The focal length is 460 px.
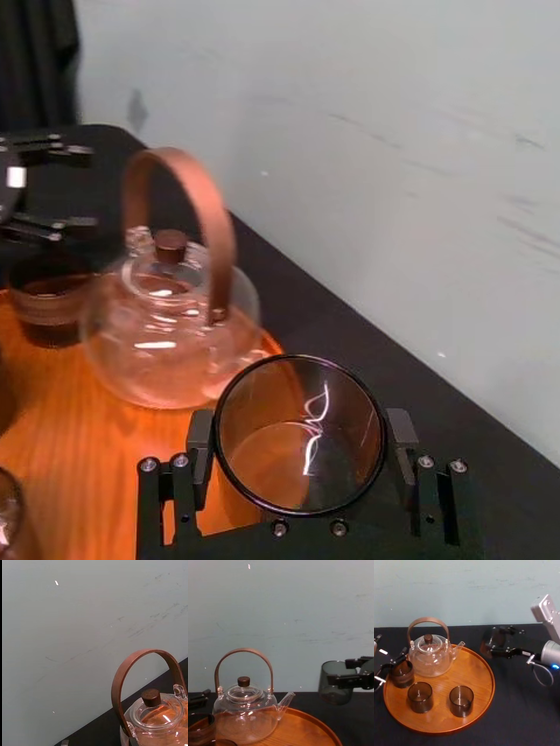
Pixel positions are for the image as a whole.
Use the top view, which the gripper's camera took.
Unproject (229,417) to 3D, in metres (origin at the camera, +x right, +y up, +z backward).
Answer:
(-0.020, -0.055, -0.184)

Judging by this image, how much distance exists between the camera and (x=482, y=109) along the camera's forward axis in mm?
344

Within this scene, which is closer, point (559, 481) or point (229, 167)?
point (559, 481)

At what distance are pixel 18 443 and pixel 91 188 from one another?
1.348 ft

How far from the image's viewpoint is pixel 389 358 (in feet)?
1.45

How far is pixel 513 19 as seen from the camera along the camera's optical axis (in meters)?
0.31

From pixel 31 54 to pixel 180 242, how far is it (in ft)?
2.61

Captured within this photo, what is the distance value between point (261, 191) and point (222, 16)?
21.1cm

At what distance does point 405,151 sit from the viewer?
1.328 feet

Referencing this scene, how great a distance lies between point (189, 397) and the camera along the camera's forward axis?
0.34 meters

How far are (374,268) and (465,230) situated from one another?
11.0 cm

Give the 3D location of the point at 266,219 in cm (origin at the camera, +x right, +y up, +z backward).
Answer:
(-1.7, 7.8, -58.8)

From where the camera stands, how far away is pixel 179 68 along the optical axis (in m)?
0.65

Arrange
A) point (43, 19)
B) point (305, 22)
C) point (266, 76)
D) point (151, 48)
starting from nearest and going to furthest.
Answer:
1. point (305, 22)
2. point (266, 76)
3. point (151, 48)
4. point (43, 19)

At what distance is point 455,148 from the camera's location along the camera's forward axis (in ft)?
1.21

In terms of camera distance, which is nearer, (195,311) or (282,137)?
(195,311)

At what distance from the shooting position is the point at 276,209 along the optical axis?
567 mm
